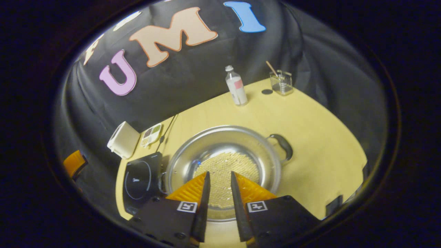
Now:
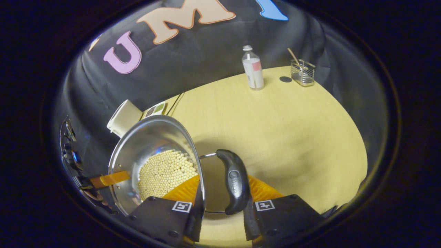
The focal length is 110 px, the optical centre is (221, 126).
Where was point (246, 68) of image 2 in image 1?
[229, 87]
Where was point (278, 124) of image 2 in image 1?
[264, 131]
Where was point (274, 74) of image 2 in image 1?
[256, 89]
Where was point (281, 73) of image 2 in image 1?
[263, 87]
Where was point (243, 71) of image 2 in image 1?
[228, 90]
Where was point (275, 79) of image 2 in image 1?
[258, 93]
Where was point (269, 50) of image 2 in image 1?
[250, 65]
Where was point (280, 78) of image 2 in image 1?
[262, 91]
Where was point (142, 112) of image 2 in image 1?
[139, 133]
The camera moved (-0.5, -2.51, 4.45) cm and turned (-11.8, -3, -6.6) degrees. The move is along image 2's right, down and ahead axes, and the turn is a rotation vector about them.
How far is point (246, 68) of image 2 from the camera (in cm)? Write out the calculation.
Match in image 1: (229, 87)
Lens distortion: too large to triangulate
Depth by eye ~ 31.5 cm
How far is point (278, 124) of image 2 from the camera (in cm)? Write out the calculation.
Match in image 1: (264, 131)
Lens distortion: too large to triangulate
Depth by eye ~ 27.4 cm
